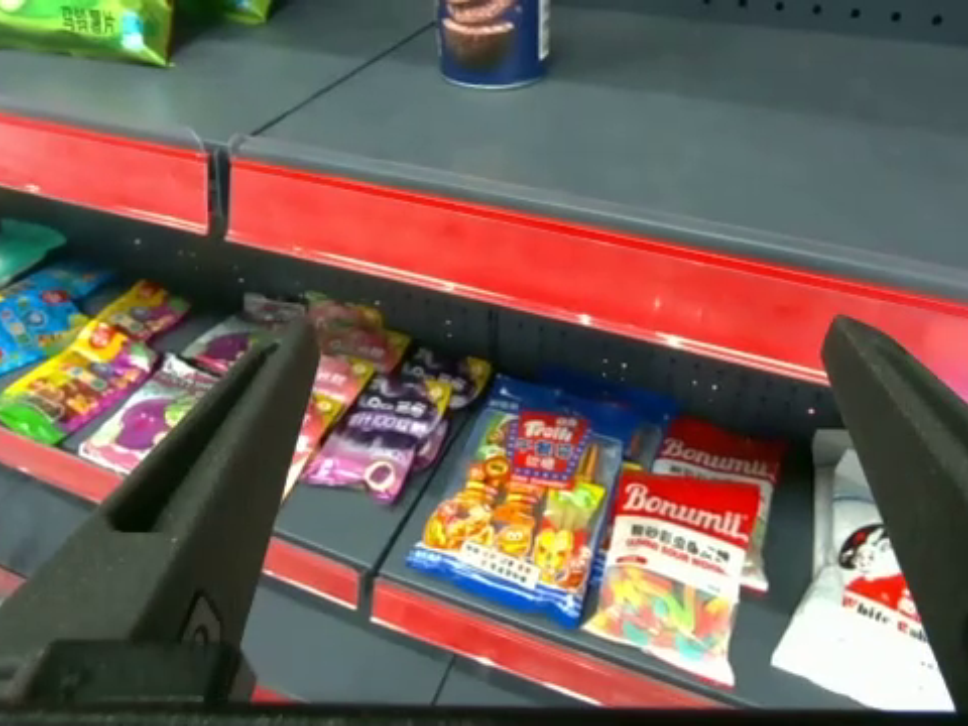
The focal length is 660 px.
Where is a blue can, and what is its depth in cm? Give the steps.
Location: (493, 31)
Endpoints: (440, 44), (547, 44)
Apparent size = 547 - 440 = 107 px
True size ≈ 5.9 cm
Distance from the camera = focal length · true size / apparent size = 660 · 5.9 / 107 = 36.4 cm
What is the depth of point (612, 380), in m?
0.75
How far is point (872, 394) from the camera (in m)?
0.11
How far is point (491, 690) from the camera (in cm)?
88.3
